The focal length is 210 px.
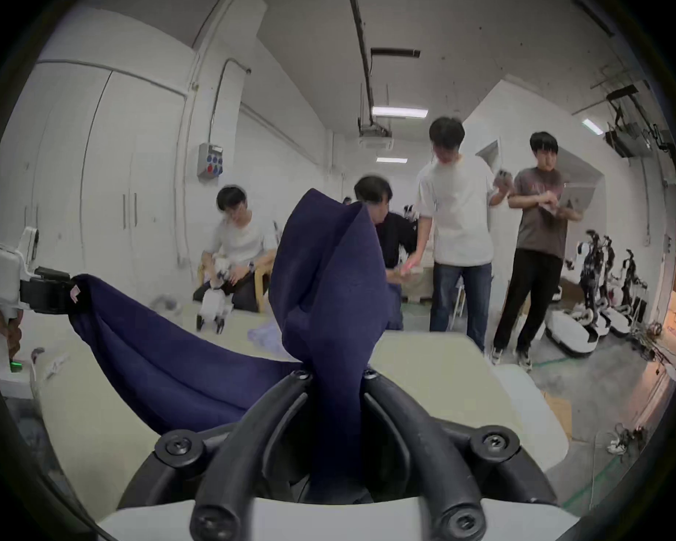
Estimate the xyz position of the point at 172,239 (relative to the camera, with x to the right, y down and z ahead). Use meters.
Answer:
(-1.654, -0.313, 1.636)

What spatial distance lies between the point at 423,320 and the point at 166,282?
2.658 m

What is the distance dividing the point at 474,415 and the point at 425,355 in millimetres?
325

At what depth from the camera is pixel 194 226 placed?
1946mm

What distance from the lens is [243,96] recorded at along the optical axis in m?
3.070

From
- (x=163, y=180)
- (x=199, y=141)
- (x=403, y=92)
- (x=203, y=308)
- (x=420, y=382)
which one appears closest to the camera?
(x=420, y=382)

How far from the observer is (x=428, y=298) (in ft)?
8.178

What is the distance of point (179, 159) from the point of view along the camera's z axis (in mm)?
1540

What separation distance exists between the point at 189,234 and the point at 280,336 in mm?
1861

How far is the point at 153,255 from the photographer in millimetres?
1420

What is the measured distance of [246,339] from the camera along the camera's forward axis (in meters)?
0.809

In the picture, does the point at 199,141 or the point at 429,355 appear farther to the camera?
the point at 199,141

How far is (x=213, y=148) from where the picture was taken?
189.8 cm

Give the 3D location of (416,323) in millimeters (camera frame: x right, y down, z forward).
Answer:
(808, 545, 1999)

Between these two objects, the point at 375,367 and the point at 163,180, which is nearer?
the point at 375,367

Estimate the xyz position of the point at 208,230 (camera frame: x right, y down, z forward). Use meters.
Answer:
(-1.563, -0.485, 2.175)

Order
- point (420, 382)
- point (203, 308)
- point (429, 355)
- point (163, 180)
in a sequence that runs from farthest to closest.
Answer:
point (163, 180), point (203, 308), point (429, 355), point (420, 382)

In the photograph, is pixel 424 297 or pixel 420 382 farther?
pixel 424 297

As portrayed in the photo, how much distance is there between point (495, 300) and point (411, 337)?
7.039 feet

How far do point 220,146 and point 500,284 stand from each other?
4007mm

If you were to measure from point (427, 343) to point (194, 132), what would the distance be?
284.8 centimetres

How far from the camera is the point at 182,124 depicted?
4.672 feet

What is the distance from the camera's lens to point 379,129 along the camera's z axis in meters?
5.071
